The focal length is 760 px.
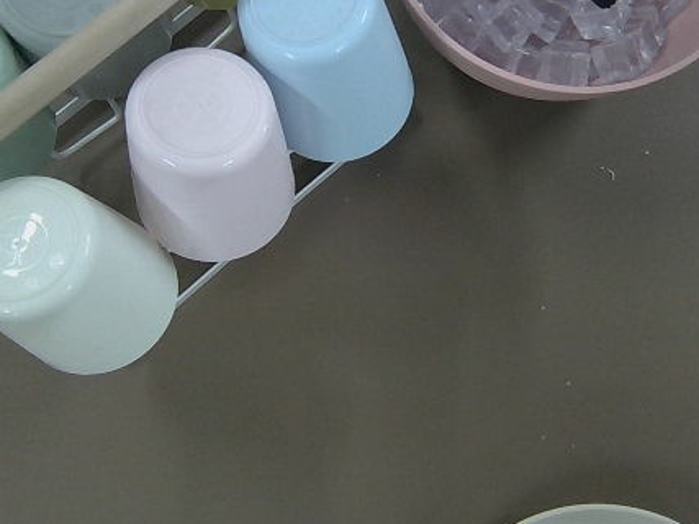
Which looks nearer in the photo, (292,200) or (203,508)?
(292,200)

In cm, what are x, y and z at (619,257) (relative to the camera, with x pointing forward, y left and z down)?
(44.7, -16.0, -0.2)

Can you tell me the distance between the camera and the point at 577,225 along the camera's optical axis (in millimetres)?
449

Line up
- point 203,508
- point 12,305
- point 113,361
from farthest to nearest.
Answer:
point 203,508 > point 113,361 > point 12,305

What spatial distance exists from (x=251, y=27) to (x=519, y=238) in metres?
0.221

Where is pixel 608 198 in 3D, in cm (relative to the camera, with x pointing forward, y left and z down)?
(45.0, -15.5, -3.8)

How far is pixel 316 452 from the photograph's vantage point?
43.8cm

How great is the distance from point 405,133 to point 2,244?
0.804ft

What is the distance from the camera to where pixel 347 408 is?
0.440 m

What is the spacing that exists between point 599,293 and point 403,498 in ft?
0.537

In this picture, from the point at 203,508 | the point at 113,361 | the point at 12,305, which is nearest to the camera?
the point at 12,305

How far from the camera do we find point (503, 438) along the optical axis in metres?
0.438

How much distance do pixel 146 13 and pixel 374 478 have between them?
0.914ft

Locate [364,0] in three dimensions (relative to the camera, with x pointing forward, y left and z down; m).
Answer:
(0.293, -0.006, -0.102)

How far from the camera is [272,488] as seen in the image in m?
0.436

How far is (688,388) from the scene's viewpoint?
44.0 centimetres

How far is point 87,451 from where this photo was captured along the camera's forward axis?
439 millimetres

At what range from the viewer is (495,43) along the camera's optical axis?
407 mm

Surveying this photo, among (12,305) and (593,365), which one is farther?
(593,365)

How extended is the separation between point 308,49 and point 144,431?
0.823 ft

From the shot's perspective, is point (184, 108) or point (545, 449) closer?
point (184, 108)

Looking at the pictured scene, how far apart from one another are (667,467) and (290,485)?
215 millimetres

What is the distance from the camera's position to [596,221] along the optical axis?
1.472 feet
